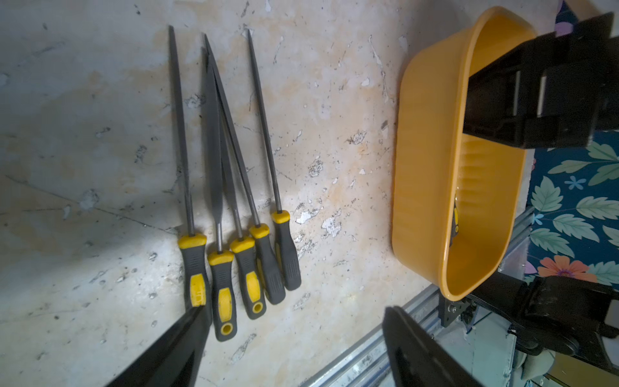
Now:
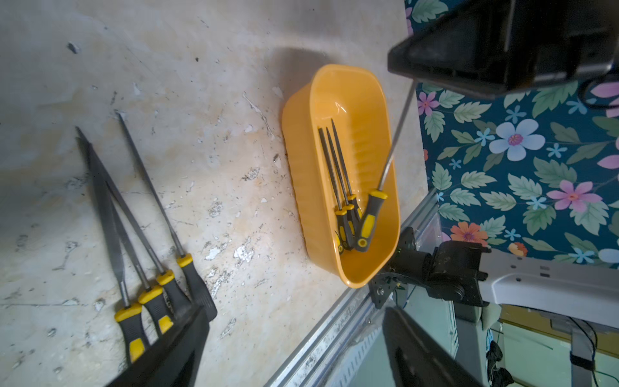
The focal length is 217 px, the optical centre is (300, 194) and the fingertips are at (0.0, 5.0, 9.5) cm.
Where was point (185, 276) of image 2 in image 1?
[275, 235]
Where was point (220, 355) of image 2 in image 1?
[289, 327]
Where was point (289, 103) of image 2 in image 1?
[420, 58]
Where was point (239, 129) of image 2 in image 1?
[356, 80]
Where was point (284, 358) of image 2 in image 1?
[344, 348]
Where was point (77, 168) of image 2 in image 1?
[199, 84]
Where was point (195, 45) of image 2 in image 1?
out of view
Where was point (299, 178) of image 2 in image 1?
[406, 154]
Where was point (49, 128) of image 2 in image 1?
[181, 30]
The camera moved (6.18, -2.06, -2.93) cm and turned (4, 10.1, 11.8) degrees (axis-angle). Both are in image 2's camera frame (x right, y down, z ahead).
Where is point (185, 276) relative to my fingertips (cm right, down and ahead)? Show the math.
Match in image 1: (275, 235)
Lens distortion: small
Without the rotation = (275, 235) rotated by (-4, -10.1, -11.8) degrees = (246, 261)
Parallax in x = 246 - 185 = 61 px
Pixels from centre = 246 - 300 = -54 px
Depth = (focal length * move right - pixels from centre * move ahead) / parallax = (217 * 6.18 - (-54) * (-2.93)) / 61 = (1341.06 - 158.22) / 61 = 1182.84 / 61 = 19.4 cm
Right of the camera ~ -10.4 cm
Down from the camera ~ 6.9 cm
Offset = (right, down, depth) - fingertips = (-10.4, 6.9, 19.4) - (0.0, 5.0, 9.5) = (-10.4, 1.9, 9.9) cm
Is that point where the fingertips would close? no
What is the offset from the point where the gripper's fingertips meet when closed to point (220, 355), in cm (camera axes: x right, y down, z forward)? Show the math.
Match in image 1: (289, 327)
Lens distortion: small
Without the rotation = (289, 327) rotated by (-4, -10.1, -11.8) degrees = (280, 354)
Parallax in x = 280 - 220 = 60 px
Pixels from centre = 280 - 300 = -20 px
Depth = (focal length * move right - pixels from centre * move ahead) / parallax = (217 * 6.18 - (-20) * (-2.93)) / 60 = (1341.06 - 58.6) / 60 = 1282.46 / 60 = 21.4 cm
Right of the camera ~ -7.8 cm
Down from the camera ~ 15.0 cm
Offset = (right, down, depth) - fingertips = (-7.8, 15.0, 21.4) - (0.0, 5.0, 9.5) = (-7.8, 10.0, 11.9) cm
Is that point where the fingertips would close? no
